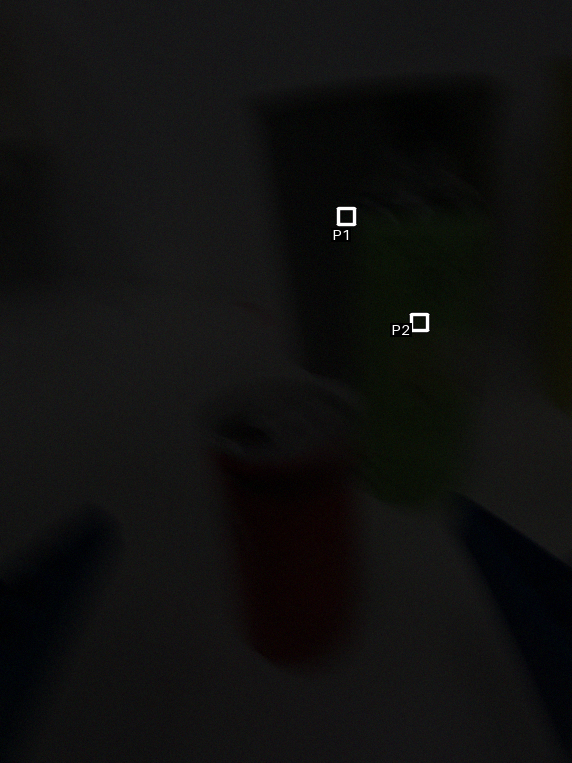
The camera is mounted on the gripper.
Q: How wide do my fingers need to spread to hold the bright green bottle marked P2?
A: To grasp the bright green bottle marked P2, the gripper must open about 2.4 inches.
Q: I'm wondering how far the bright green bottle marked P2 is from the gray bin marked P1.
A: As the crow flies, the gray bin marked P1 to the bright green bottle marked P2 is 6.3 inches.
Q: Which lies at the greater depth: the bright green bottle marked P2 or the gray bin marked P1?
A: Of the bright green bottle marked P2 and the gray bin marked P1, the one sitting further away is the gray bin.
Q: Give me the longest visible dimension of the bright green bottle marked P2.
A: The object referred to as the bright green bottle marked P2 is roughly 8.1 inches long.
